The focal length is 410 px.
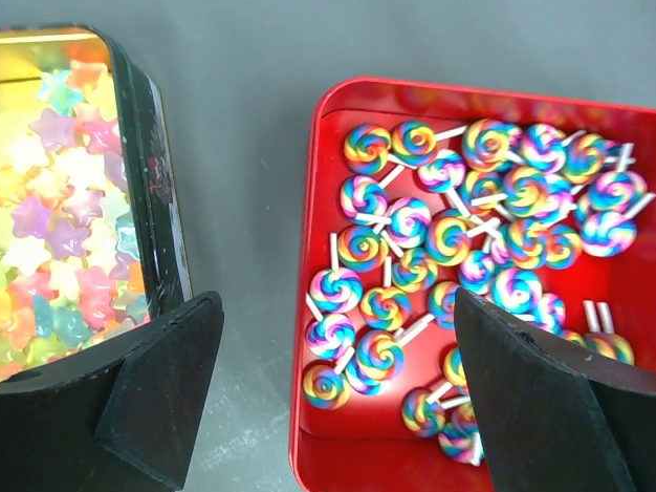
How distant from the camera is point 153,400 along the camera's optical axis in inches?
3.80

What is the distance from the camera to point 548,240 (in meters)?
0.227

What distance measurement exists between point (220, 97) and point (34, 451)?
19.4 centimetres

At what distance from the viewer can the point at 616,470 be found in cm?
6.3

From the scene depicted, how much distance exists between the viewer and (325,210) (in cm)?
22.4

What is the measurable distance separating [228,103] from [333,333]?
13.6cm

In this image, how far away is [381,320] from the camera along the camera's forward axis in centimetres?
22.5

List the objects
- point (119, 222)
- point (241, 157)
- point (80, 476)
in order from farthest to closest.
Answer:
point (241, 157) > point (119, 222) > point (80, 476)

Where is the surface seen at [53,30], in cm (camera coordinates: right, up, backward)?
(-11.0, 8.6, -16.4)

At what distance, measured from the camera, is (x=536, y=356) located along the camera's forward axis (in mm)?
86

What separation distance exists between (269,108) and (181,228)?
80 mm

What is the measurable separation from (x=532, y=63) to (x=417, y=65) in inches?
2.66

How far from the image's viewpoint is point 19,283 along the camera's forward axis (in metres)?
0.208

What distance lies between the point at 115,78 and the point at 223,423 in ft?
0.599

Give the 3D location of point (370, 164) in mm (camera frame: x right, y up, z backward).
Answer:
(23, 43, -218)

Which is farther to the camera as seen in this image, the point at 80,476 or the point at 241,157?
the point at 241,157

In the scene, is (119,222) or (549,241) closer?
(119,222)

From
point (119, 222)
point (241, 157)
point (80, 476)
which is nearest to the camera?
point (80, 476)

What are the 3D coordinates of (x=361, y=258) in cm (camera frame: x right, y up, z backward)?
(1.8, -0.7, -22.1)

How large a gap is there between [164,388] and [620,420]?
9.5 centimetres

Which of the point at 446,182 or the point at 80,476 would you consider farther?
the point at 446,182

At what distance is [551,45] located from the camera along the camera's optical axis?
23.0 cm

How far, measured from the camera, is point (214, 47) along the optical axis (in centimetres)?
21.7
